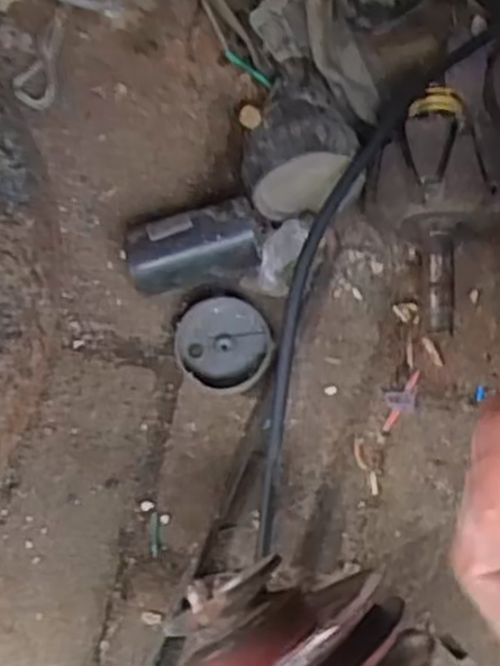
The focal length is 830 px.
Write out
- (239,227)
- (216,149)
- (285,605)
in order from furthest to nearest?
1. (216,149)
2. (239,227)
3. (285,605)

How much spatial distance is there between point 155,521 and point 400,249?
213 mm

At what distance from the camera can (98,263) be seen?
0.51 meters

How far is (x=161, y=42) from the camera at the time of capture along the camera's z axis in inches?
20.40

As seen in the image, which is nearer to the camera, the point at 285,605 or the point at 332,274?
the point at 285,605

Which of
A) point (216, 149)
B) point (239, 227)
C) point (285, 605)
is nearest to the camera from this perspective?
point (285, 605)

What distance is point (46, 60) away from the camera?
507 millimetres

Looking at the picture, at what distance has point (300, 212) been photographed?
0.49 m

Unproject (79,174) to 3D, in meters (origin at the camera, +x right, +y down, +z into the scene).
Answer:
(-0.106, -0.099, 0.519)

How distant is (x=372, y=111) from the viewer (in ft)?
1.58

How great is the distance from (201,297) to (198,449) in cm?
8.9

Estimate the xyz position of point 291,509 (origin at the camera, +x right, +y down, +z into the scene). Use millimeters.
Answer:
(24, 99, 478)

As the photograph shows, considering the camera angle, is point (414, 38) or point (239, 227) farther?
point (414, 38)

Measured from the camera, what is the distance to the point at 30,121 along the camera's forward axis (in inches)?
20.60

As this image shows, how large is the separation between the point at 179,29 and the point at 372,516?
1.039ft

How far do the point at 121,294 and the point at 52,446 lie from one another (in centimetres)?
9.6

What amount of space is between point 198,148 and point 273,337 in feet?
0.43

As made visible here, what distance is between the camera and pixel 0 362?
0.43 meters

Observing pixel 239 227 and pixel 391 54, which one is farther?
pixel 391 54

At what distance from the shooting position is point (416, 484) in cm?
47.6

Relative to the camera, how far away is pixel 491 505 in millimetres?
284

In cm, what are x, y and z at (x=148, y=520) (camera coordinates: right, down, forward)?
(-5.7, 10.5, 48.2)

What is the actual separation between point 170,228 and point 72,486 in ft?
0.51
